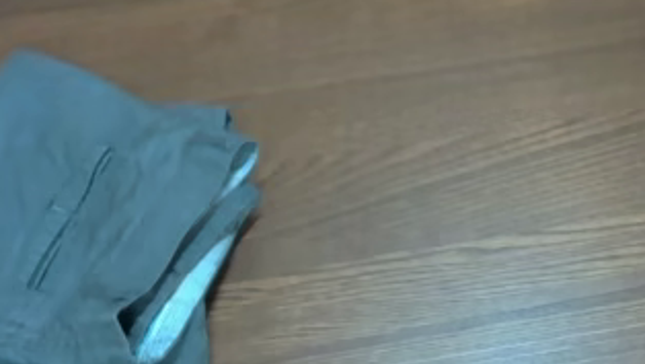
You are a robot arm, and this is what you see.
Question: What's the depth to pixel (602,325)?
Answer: Approx. 53.7 cm

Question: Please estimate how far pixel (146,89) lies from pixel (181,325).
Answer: Approx. 30.3 cm

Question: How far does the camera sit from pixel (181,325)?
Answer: Approx. 51.9 cm

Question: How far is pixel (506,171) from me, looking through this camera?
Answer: Approx. 63.3 cm

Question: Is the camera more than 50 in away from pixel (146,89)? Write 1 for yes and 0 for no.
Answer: 0

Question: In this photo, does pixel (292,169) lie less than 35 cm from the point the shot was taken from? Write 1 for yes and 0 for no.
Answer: 0

